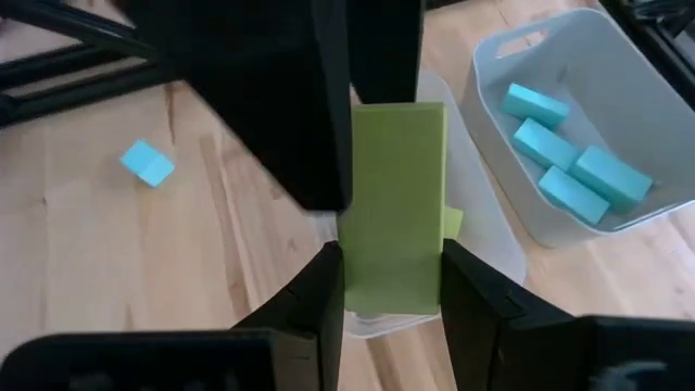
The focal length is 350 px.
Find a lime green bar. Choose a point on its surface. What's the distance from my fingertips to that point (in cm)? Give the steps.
Where the fingertips would meet: at (389, 256), depth ≈ 10.9 cm
Lime green bar: at (392, 221), depth ≈ 9.5 cm
Ahead = object depth - fingertip depth = 9.5 - 10.9 = -1.4 cm
Right of the fingertips ≈ 0.0 cm
Down from the fingertips ≈ -1.2 cm
Distance = √(ahead² + right² + down²) = √((-1.4)² + 0.0² + (-1.2)²) = 1.8 cm
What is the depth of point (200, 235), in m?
0.341
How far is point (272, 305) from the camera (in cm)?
6.7
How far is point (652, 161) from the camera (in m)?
0.324
